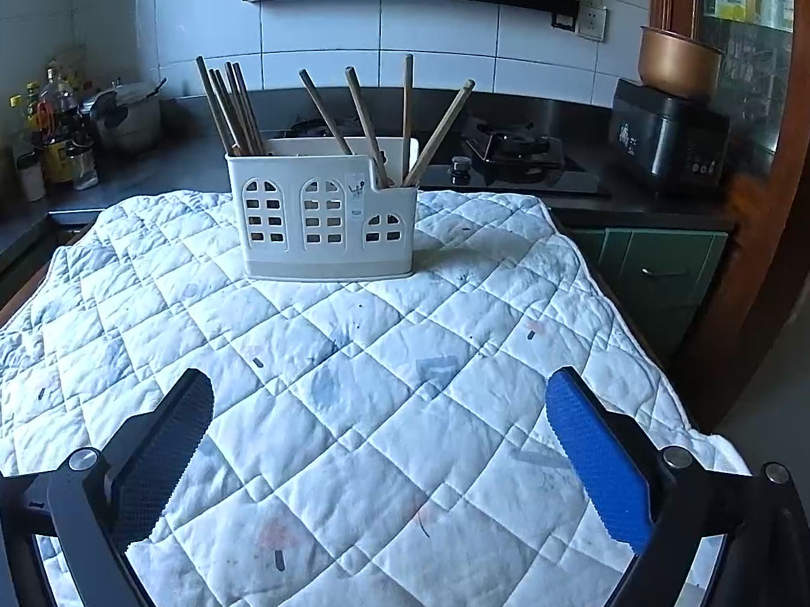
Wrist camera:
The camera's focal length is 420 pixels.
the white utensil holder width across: 7 inches
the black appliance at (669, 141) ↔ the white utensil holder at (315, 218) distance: 31 inches
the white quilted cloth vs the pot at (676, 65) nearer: the white quilted cloth
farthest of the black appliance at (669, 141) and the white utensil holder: the black appliance
